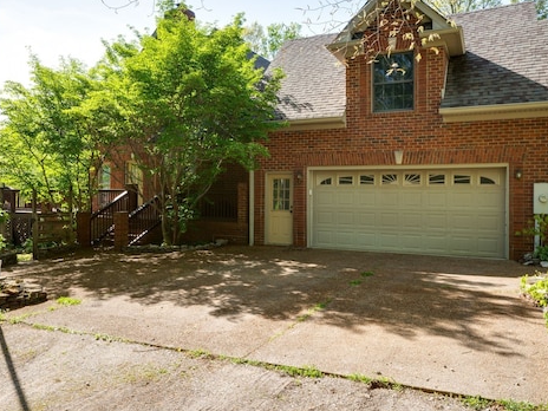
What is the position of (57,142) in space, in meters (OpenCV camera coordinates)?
(-5.26, -1.54, 10.62)

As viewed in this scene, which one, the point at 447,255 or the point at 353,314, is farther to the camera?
the point at 447,255

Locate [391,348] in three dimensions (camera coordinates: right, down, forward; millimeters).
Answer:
(1097, 1338, 4136)

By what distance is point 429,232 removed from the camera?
1016cm

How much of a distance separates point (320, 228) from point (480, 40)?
249 inches

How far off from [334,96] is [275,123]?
189 centimetres

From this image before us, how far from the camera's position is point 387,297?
244 inches

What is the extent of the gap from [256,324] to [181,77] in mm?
6253

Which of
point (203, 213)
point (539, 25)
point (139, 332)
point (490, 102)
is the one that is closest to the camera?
point (139, 332)

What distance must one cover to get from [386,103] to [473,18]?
429 cm

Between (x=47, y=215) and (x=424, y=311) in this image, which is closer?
(x=424, y=311)

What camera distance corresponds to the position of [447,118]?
9782 mm

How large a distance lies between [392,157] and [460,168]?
58.2 inches

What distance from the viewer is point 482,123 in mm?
9523

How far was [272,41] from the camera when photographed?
2686 centimetres

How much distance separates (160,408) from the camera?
3058mm

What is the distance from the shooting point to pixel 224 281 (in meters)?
7.43

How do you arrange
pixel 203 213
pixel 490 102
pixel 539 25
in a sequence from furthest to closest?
pixel 203 213, pixel 539 25, pixel 490 102

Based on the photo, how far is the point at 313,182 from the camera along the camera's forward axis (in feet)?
37.4

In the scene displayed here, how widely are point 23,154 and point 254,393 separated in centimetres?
1127

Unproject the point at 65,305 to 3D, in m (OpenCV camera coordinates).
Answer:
(-2.79, 1.33, 5.89)

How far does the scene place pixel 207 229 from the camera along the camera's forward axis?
502 inches

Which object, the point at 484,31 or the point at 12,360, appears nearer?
the point at 12,360
